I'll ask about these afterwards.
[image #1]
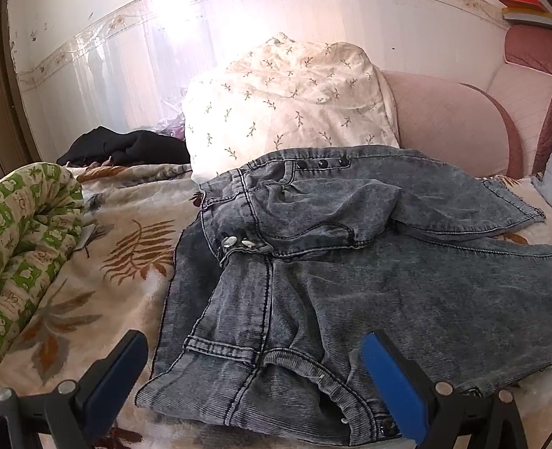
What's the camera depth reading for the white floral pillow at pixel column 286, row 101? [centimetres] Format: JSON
{"result_cm": 38.5}
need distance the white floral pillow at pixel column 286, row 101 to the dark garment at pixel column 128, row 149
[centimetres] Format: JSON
{"result_cm": 35.0}
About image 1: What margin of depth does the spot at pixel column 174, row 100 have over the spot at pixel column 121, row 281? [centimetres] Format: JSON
{"result_cm": 48.1}
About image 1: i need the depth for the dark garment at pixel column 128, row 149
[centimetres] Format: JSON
{"result_cm": 48.1}
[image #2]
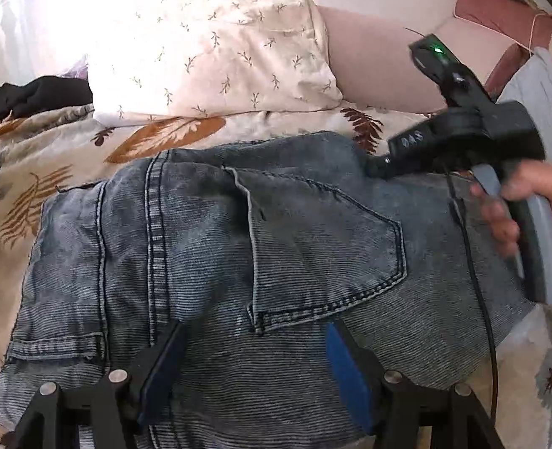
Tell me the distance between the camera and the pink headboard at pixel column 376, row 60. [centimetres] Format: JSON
{"result_cm": 41.9}
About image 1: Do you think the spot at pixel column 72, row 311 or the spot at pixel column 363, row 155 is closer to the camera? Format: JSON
{"result": "spot at pixel column 72, row 311"}
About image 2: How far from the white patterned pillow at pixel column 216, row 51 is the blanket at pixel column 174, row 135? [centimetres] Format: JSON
{"result_cm": 13.2}
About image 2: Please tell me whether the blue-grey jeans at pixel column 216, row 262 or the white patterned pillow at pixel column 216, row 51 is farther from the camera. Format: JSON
{"result": "white patterned pillow"}
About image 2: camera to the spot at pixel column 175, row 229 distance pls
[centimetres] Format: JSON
{"result_cm": 12.6}
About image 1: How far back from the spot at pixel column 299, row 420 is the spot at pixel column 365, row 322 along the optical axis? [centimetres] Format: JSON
{"result_cm": 6.8}
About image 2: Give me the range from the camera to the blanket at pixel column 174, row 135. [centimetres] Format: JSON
{"result_cm": 29.7}
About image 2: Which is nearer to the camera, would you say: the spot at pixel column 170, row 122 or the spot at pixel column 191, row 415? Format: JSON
{"result": "spot at pixel column 191, row 415"}
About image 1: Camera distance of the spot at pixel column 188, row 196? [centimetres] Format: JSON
{"result_cm": 43.8}
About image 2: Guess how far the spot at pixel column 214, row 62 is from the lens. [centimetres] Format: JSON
{"result_cm": 29.2}
